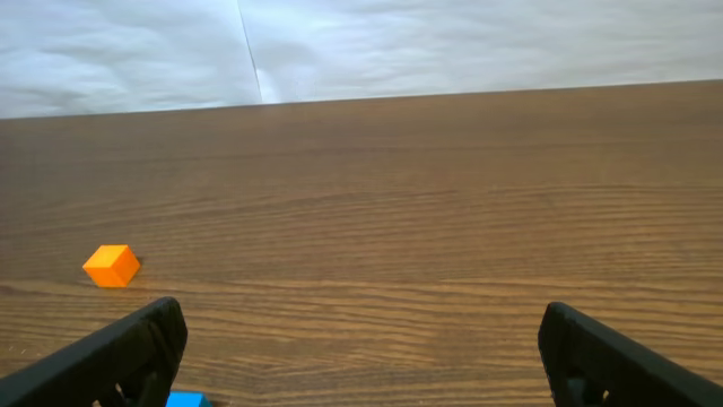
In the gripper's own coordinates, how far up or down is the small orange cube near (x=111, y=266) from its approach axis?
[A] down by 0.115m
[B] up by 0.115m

A

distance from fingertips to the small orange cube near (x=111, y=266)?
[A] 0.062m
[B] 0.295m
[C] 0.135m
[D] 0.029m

B

